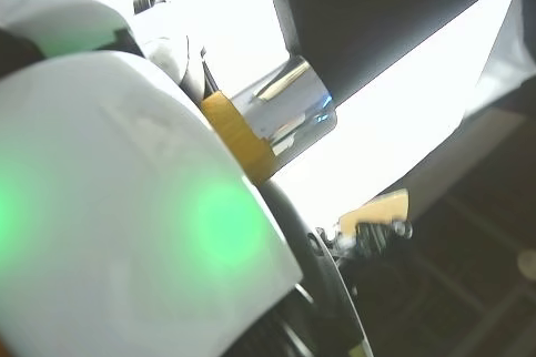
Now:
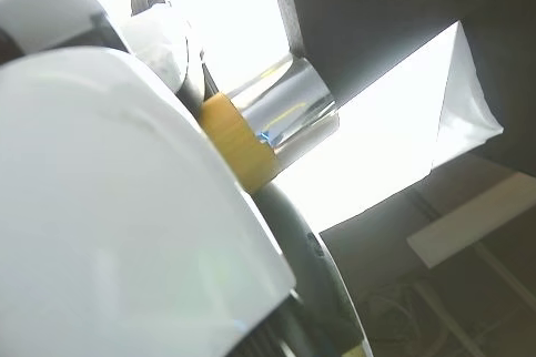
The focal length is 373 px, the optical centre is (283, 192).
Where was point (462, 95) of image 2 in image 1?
[508, 37]
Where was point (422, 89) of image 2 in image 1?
[480, 31]
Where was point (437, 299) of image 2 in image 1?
[417, 250]
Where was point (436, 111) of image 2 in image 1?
[484, 56]
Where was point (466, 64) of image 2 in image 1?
[518, 1]
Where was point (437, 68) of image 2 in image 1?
[499, 6]
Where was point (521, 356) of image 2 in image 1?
[499, 288]
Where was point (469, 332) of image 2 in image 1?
[451, 275]
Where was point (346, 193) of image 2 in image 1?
[391, 155]
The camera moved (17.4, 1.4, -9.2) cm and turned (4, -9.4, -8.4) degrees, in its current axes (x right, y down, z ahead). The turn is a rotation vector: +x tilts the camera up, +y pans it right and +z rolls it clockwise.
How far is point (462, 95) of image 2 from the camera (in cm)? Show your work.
Same point in image 1: (508, 37)
Lens distortion: too large to triangulate
Depth by eye ~ 60.0 cm
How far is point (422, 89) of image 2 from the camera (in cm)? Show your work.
Same point in image 1: (480, 31)
Lens distortion: too large to triangulate
Depth by eye ~ 56.1 cm
